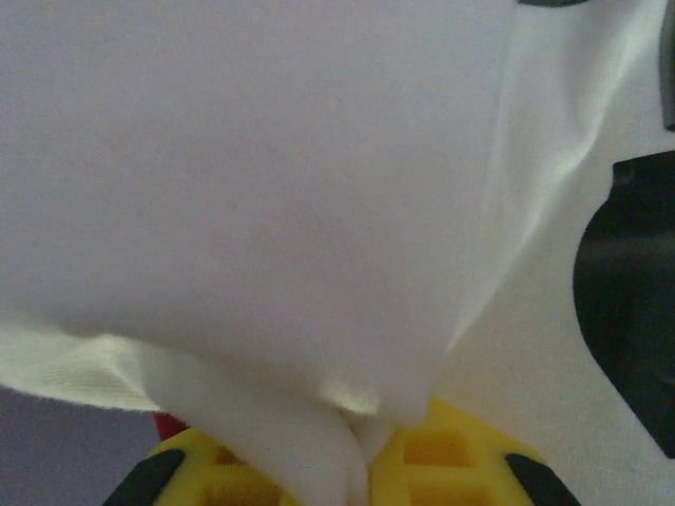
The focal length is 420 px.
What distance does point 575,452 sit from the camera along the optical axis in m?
0.115

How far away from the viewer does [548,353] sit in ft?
0.380

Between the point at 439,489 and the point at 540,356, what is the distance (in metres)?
0.072

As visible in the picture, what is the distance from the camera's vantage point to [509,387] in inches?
4.51

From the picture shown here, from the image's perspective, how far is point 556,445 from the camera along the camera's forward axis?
11.5 cm

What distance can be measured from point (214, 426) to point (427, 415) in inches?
1.45

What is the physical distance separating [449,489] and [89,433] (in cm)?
17.5

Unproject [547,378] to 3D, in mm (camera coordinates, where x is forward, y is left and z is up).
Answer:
(115, -59, -35)

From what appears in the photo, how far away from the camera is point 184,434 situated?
69 mm

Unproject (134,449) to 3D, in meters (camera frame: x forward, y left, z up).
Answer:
(0.198, 0.098, -0.095)

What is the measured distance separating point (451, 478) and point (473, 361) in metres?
0.060

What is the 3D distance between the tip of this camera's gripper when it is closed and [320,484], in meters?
0.040

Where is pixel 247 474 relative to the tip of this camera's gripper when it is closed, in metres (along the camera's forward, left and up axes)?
(-0.037, 0.014, -0.001)

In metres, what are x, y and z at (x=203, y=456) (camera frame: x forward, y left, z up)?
(0.062, 0.020, -0.031)

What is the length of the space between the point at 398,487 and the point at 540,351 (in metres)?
0.077

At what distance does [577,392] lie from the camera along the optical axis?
116mm

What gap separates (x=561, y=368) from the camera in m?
0.116

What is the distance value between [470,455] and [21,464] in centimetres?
16.3

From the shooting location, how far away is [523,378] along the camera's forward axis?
0.377ft

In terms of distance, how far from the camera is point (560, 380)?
4.56 inches
